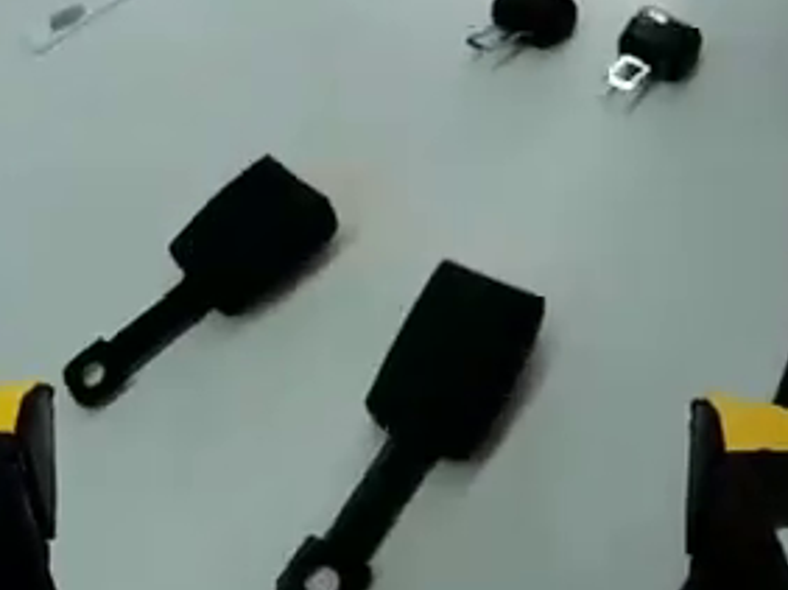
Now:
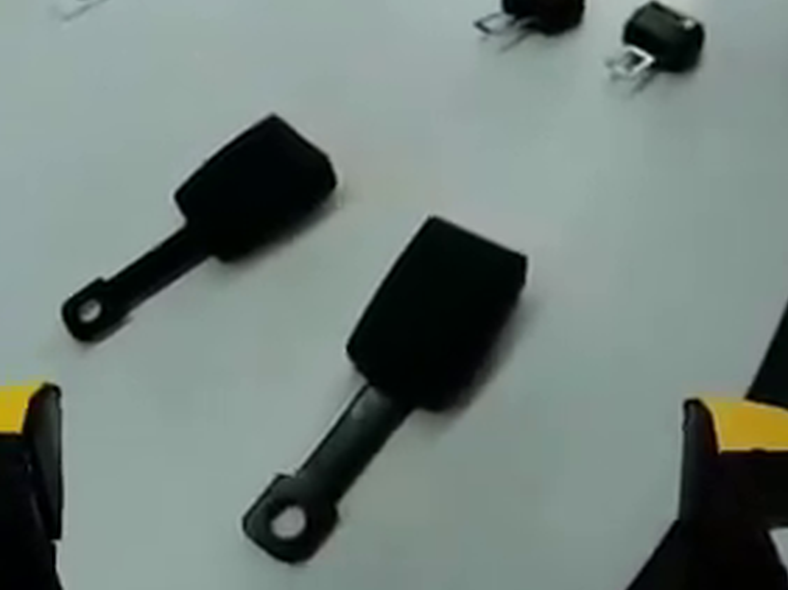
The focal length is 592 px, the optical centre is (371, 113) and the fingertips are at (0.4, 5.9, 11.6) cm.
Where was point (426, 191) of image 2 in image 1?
[427, 221]
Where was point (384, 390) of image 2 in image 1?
[407, 443]
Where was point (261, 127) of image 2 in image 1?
[255, 170]
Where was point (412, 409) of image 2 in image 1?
[435, 461]
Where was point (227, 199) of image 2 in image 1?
[225, 250]
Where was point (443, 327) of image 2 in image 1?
[463, 376]
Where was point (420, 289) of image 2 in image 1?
[437, 338]
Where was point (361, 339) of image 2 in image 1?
[381, 393]
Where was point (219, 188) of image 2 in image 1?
[215, 238]
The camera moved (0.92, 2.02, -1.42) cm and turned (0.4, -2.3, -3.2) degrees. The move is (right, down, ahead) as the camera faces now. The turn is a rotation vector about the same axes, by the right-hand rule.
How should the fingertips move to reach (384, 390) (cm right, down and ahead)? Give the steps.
Match in image 1: (407, 443)
Lens distortion: too large to triangulate
Estimated depth ~ 21.3 cm
Right of the camera ~ 0.5 cm
Down from the camera ~ 10.8 cm
Offset = (right, down, depth) - fingertips = (0.5, 10.8, 21.3) - (0.4, 5.9, 11.6) = (0.1, 4.9, 9.7) cm
Between the fingers? no
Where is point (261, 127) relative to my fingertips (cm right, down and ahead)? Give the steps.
Match in image 1: (255, 170)
Lens distortion: small
Corrected for the turn = (255, 170) rotated by (-0.4, 2.3, 3.2) degrees = (276, 168)
Shift in y = 168 - 127 = 41 px
Pixels from centre = 168 - 113 = 55 px
Depth = (focal length * move down - pixels from centre * move ahead) / shift = (592 * 2.02 - 55 * (-1.42)) / 41 = (1195.84 - (-78.1)) / 41 = 1273.94 / 41 = 31.1 cm
Right of the camera = (x - centre x) * depth / focal length = (261 - 371) * 31.1 / 592 = -5.8 cm
Down from the camera = (y - centre y) * depth / focal length = (127 - 113) * 31.1 / 592 = 0.7 cm
Offset = (right, down, depth) - fingertips = (-5.8, 0.7, 31.1) - (0.4, 5.9, 11.6) = (-6.2, -5.2, 19.5) cm
Between the fingers? no
